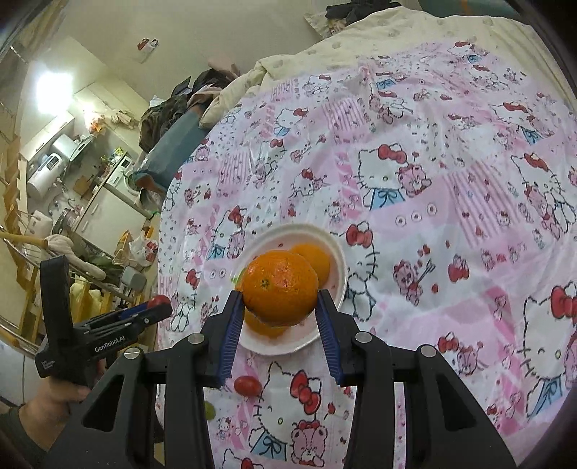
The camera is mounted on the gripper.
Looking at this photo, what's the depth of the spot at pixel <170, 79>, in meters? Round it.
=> 1.16 m
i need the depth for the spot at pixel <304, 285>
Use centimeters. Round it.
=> 11 cm
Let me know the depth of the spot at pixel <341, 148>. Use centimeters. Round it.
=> 40 cm
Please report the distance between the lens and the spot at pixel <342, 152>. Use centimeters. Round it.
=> 39 cm
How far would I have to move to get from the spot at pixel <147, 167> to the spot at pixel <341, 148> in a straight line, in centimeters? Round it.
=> 51 cm
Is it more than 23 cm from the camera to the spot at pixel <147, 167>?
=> yes
